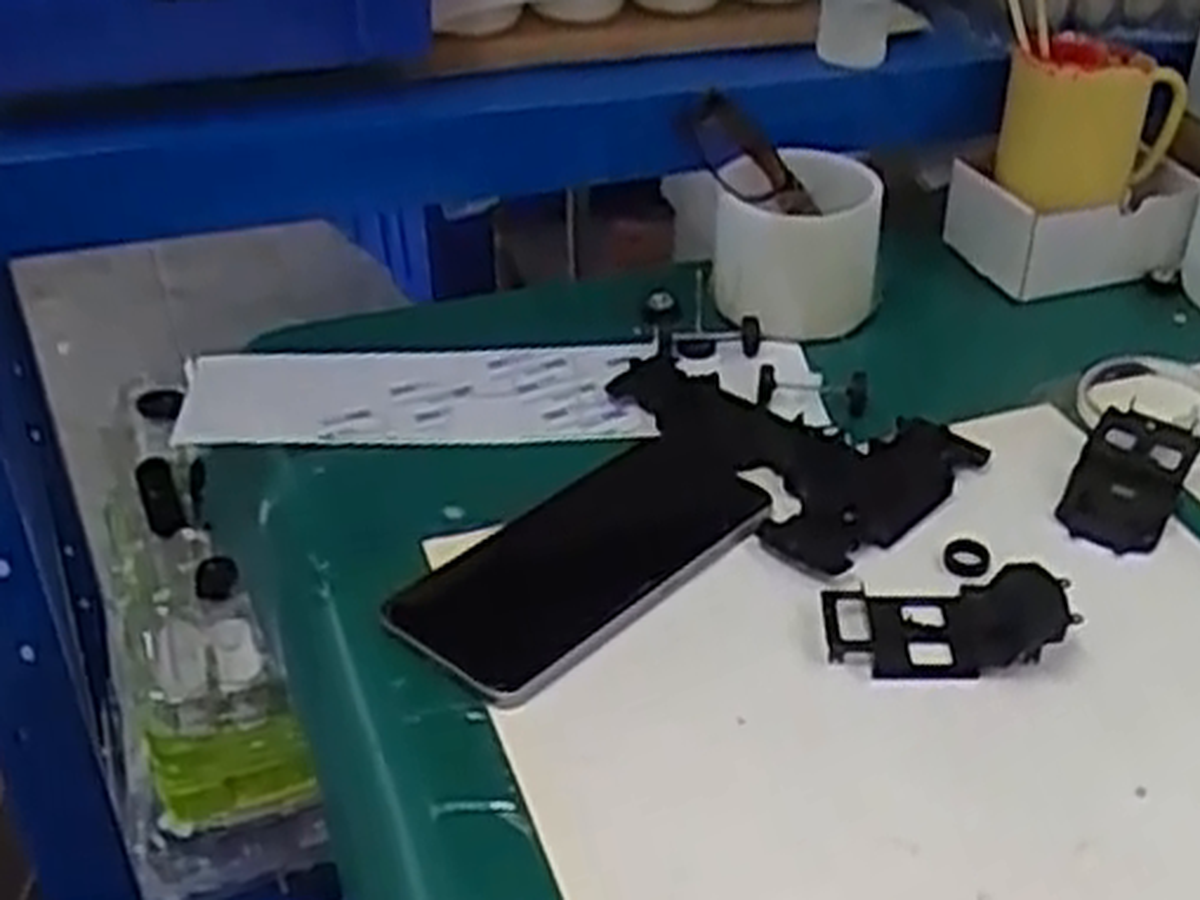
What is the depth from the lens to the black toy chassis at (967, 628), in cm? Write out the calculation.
Opposite edges: (827, 654), (1081, 617)
True size across the line of sight ≈ 10.1 cm
Size in the image = sqrt((1081 - 827)^2 + (654 - 617)^2) = 257 px
Focal length ≈ 1370 px
Distance from the camera = focal length * true size / size in the image = 1370 * 10.1 / 257 = 53.8 cm
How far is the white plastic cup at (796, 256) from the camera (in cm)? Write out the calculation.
Opposite edges: (796, 147), (796, 341)
True size across the line of sight ≈ 10.2 cm
Size in the image = 341 - 147 = 194 px
Distance from the camera = focal length * true size / size in the image = 1370 * 10.2 / 194 = 72.0 cm
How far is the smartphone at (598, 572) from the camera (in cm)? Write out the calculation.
Opposite edges: (437, 662), (738, 472)
True size across the line of sight ≈ 14.7 cm
Size in the image = sqrt((738 - 437)^2 + (662 - 472)^2) = 356 px
Distance from the camera = focal length * true size / size in the image = 1370 * 14.7 / 356 = 56.6 cm
